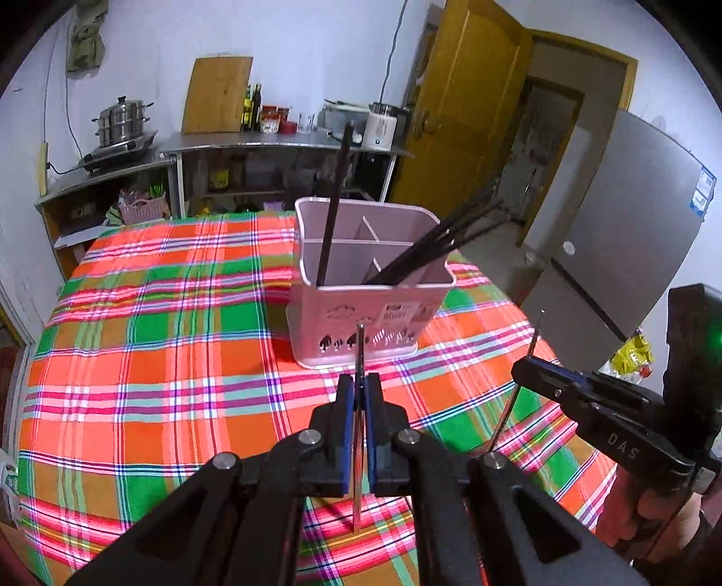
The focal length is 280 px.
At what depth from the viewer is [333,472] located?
0.069 m

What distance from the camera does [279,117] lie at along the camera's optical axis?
1165 mm

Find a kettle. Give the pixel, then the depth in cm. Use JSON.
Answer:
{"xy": [384, 126], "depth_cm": 108.1}

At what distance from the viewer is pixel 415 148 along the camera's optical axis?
1318 mm

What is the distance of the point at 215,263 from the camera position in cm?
36.2

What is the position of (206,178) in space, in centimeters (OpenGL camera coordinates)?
(-77.2, 67.6, -116.5)

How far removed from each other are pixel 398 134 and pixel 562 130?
2.683 meters

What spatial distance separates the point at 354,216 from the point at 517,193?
13.212 feet

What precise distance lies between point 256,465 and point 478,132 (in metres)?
1.938

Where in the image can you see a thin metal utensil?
(360, 356)

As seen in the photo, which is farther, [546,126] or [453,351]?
[546,126]

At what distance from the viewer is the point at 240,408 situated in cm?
22.5

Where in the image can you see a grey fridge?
(632, 226)

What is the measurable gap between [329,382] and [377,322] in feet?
0.253

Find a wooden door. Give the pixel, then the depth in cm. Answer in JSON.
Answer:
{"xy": [465, 104], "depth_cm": 119.8}

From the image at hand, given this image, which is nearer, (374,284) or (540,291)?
(374,284)

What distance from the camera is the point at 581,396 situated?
0.117 meters

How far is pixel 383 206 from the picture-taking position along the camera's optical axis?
0.896ft

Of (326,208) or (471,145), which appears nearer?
(326,208)

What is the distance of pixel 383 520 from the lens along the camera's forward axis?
0.180 meters

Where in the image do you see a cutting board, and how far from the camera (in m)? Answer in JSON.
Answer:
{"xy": [217, 95], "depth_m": 0.938}

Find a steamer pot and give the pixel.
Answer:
[122, 122]

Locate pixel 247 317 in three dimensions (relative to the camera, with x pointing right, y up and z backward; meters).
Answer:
(-0.124, -0.009, -0.298)
